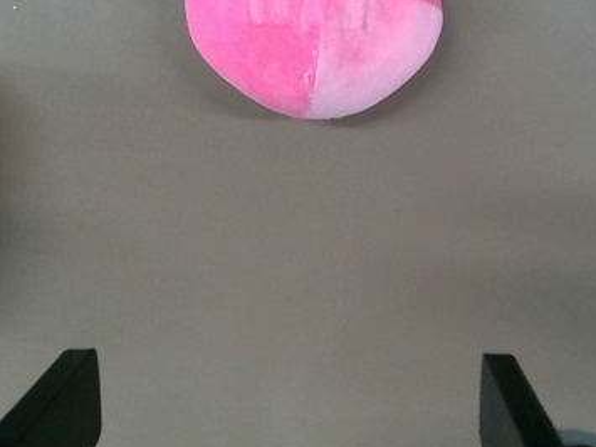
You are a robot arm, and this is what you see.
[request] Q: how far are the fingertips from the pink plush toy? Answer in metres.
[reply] 0.291
